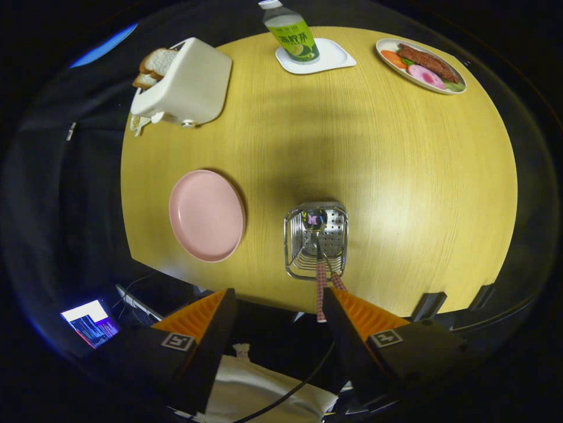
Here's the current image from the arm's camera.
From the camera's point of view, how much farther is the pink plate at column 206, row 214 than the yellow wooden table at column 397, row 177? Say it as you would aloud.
Thirteen centimetres.
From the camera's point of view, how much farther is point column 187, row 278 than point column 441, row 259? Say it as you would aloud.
Twenty-one centimetres.
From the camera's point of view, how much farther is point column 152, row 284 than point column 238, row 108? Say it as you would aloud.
Sixty-one centimetres.
